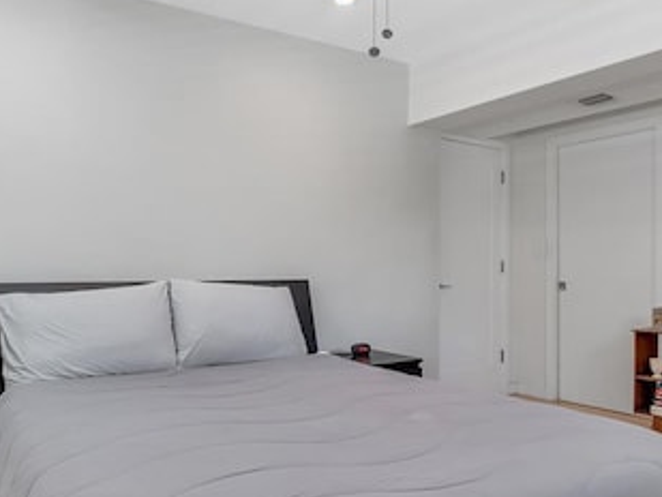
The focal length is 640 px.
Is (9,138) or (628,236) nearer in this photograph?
(9,138)

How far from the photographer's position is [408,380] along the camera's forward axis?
253 centimetres

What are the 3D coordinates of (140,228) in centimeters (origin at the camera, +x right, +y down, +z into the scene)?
(-99, -10, 347)

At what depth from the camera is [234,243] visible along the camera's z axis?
3.74 metres

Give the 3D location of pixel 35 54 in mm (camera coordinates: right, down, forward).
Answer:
(-1404, -929, 3246)

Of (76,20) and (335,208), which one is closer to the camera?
(76,20)

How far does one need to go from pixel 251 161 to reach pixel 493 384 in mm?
2729

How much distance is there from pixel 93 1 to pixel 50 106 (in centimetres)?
59

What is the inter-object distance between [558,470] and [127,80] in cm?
294

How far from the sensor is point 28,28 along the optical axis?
3.23 metres

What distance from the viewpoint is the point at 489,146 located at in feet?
16.8

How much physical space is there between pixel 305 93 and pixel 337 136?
336 millimetres

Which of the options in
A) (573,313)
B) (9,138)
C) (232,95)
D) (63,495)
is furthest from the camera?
(573,313)

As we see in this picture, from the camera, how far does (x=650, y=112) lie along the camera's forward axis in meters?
4.27

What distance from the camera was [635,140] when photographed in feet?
14.4

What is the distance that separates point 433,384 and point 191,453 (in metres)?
1.10

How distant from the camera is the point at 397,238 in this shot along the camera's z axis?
4369mm

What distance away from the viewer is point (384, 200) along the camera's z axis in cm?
433

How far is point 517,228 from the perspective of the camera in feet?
17.1

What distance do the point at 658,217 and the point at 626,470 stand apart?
3.28 meters

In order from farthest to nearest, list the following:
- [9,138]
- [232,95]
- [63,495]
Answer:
[232,95], [9,138], [63,495]

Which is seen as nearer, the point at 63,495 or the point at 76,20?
the point at 63,495

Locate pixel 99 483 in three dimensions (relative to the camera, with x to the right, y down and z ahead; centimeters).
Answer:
(-49, 51, 142)
